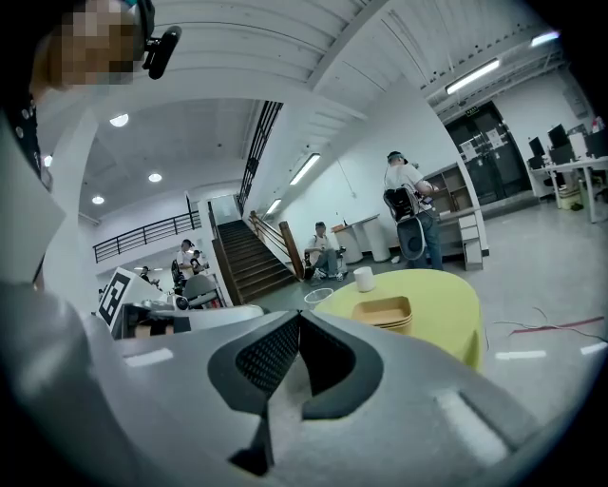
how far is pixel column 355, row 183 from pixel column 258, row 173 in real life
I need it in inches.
81.4
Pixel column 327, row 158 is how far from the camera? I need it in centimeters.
277.7
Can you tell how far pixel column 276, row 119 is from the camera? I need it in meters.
1.813
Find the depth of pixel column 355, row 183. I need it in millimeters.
2448
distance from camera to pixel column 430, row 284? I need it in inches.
15.8
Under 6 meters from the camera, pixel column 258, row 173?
yes
